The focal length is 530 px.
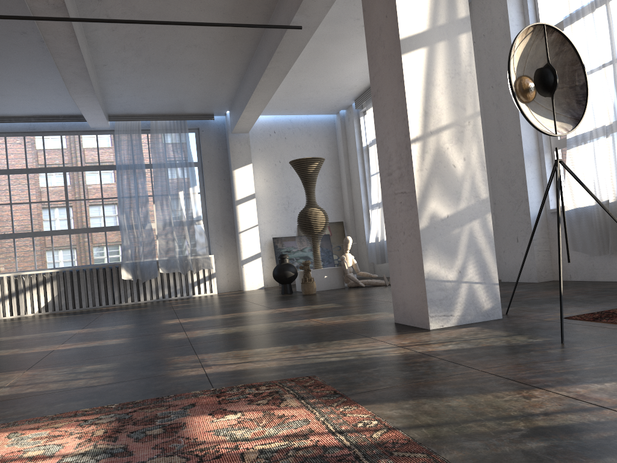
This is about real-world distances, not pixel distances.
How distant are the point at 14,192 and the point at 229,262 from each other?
14.9ft

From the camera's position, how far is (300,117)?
12787 millimetres

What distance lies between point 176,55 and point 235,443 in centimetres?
796

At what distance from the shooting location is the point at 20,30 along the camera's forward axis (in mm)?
7093

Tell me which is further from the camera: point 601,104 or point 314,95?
point 314,95

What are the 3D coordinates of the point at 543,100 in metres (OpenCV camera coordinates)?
(1.44, -0.96, 3.61)

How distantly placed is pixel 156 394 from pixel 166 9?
592 centimetres

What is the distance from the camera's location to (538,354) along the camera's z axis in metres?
2.55

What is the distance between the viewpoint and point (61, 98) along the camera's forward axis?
986 cm

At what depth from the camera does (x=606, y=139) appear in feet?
17.8

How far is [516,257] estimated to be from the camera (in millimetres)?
6780

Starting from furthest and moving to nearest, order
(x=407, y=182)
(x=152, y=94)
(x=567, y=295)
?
(x=152, y=94) → (x=567, y=295) → (x=407, y=182)

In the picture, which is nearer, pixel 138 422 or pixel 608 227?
pixel 138 422

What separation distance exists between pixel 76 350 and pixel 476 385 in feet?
11.8

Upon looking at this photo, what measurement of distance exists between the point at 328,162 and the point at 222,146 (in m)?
2.56

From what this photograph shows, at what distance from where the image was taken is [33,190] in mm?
10894

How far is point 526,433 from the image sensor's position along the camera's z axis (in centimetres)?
155

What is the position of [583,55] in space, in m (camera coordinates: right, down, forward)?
(2.74, -2.04, 5.80)

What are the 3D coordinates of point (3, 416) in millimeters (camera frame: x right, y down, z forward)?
(-1464, 777, 2387)

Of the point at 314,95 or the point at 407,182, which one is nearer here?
the point at 407,182

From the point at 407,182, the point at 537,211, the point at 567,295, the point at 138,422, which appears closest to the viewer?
the point at 138,422

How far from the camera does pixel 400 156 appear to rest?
12.6ft

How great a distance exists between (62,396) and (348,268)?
261 inches
